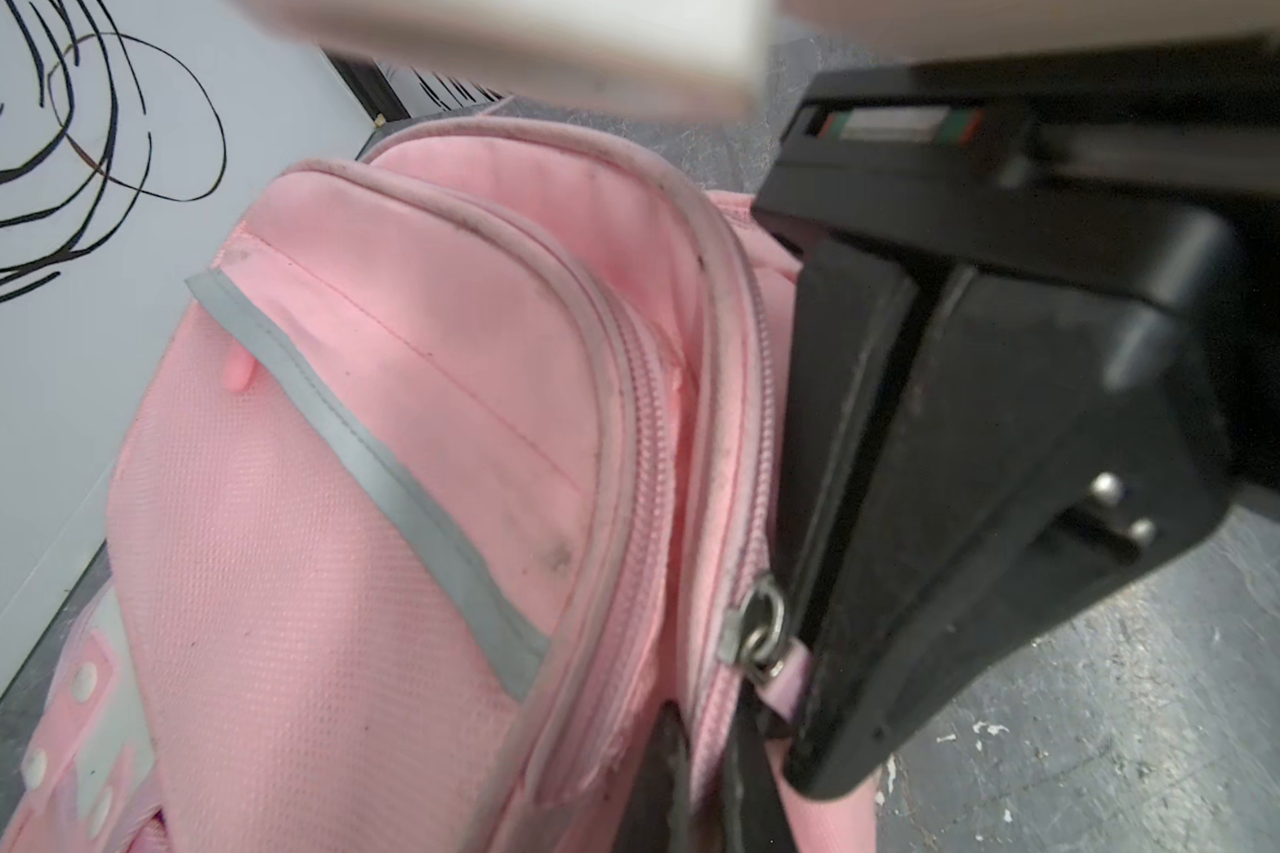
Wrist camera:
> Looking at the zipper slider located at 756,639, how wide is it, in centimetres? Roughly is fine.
Around 1cm across.
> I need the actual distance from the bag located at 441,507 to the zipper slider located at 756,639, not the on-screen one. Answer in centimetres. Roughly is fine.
approx 7cm
